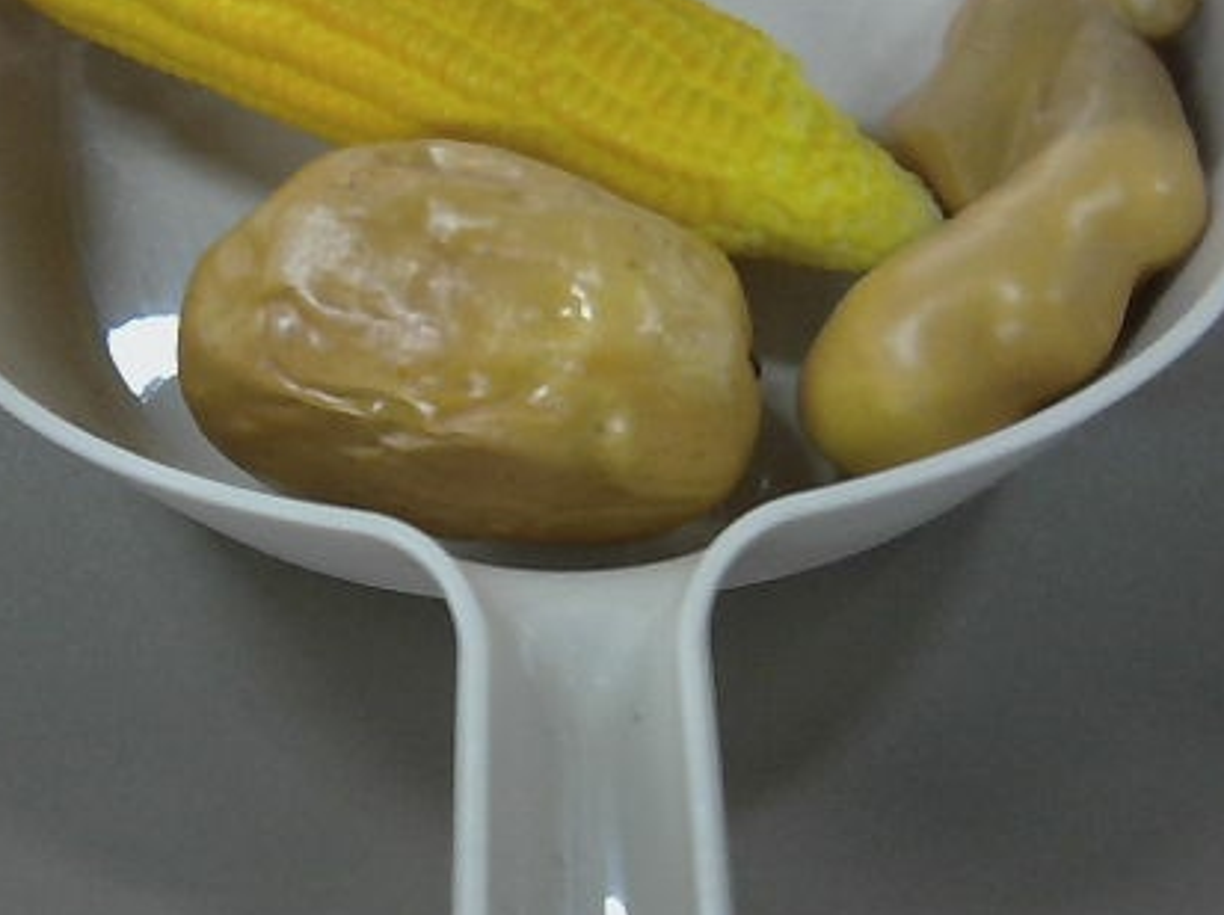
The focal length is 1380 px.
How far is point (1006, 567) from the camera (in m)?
0.238
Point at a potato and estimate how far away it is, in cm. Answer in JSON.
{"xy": [454, 342], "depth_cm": 19.2}
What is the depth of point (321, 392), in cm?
19.6
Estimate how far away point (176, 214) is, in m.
0.252
